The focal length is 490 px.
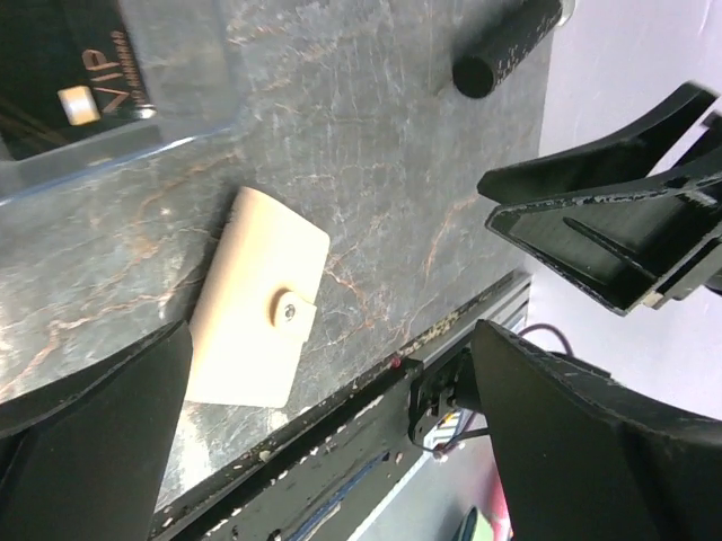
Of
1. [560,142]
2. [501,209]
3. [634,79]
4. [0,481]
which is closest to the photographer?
[0,481]

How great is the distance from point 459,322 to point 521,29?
300mm

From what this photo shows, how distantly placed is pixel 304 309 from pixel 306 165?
0.085 metres

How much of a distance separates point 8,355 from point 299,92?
7.45 inches

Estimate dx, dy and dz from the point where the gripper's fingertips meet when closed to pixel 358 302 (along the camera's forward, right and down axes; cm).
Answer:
(21.4, 0.7, 0.5)

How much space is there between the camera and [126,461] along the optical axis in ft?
0.329

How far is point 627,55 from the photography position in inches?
25.35

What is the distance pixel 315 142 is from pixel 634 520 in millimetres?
255

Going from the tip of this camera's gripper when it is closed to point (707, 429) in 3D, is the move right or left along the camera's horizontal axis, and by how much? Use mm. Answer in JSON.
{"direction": "right", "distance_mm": 60}

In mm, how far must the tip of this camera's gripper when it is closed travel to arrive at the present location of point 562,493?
77

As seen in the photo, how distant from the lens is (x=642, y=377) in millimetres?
724

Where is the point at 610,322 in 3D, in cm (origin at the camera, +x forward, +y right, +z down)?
(73.1, 36.5, 7.7)

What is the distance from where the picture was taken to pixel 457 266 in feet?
1.703

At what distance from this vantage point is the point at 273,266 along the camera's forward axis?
0.251 metres

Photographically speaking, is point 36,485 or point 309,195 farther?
point 309,195

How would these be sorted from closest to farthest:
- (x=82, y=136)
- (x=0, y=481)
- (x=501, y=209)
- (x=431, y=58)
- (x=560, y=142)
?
(x=0, y=481)
(x=82, y=136)
(x=501, y=209)
(x=431, y=58)
(x=560, y=142)

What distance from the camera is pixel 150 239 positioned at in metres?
0.208

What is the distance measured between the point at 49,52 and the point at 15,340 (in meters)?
0.100

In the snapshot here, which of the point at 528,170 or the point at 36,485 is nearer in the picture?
the point at 36,485

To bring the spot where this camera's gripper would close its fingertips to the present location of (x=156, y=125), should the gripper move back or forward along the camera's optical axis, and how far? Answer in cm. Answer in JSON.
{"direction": "forward", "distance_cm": 2.9}

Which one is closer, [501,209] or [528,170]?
[501,209]

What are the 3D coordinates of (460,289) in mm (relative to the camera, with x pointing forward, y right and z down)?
(540, 108, 20)

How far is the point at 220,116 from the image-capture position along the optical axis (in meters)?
0.228

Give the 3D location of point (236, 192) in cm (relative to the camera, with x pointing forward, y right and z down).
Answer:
(24.5, -6.4, -4.0)

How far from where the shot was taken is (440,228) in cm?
46.3

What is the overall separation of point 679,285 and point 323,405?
234mm

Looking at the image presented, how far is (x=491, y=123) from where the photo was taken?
52.8cm
